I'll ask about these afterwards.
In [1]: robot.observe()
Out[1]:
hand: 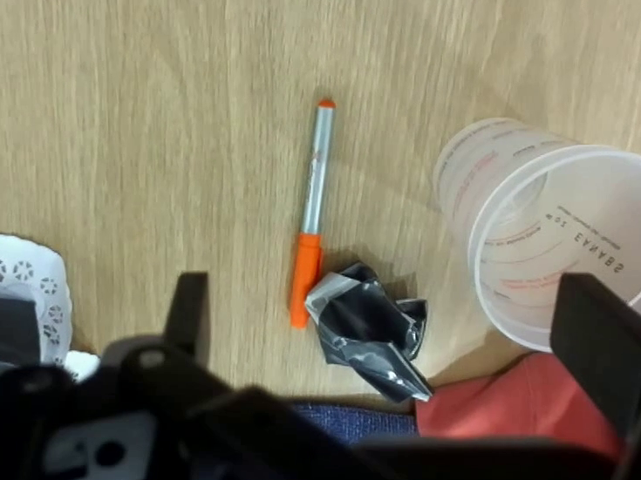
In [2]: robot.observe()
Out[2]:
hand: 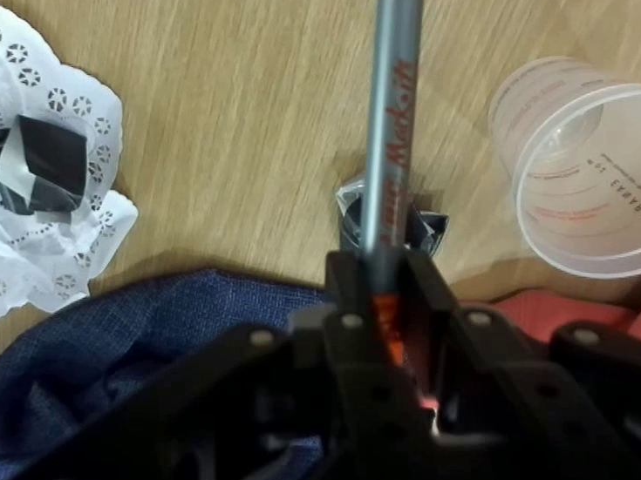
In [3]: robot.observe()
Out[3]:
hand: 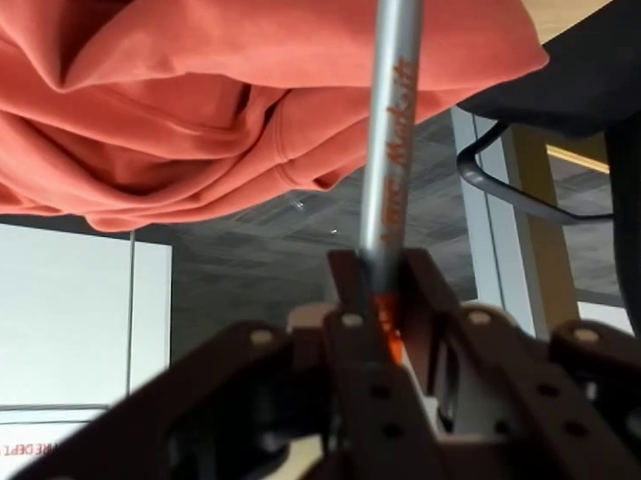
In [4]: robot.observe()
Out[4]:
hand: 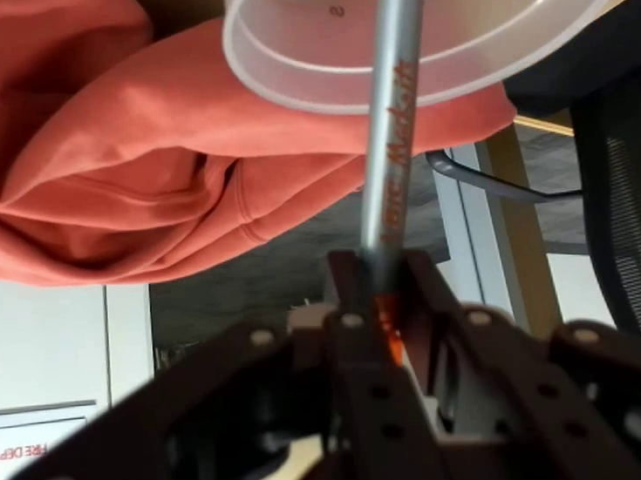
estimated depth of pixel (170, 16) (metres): 0.32
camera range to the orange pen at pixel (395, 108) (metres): 0.15
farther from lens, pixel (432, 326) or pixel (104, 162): pixel (104, 162)
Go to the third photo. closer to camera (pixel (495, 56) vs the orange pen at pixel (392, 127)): orange pen at pixel (392, 127)
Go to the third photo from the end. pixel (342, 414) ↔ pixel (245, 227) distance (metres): 0.33
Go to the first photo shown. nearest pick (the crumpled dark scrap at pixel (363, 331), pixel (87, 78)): pixel (87, 78)
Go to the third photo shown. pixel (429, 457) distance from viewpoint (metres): 0.09
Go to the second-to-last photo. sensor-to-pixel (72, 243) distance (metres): 2.79
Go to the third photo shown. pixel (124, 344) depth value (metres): 2.85
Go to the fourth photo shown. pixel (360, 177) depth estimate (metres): 0.42
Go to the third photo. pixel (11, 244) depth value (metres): 2.62
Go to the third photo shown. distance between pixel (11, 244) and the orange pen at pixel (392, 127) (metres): 2.80
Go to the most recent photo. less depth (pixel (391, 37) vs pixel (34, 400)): pixel (391, 37)
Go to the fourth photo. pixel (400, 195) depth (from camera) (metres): 0.16
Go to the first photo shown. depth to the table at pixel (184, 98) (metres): 0.33
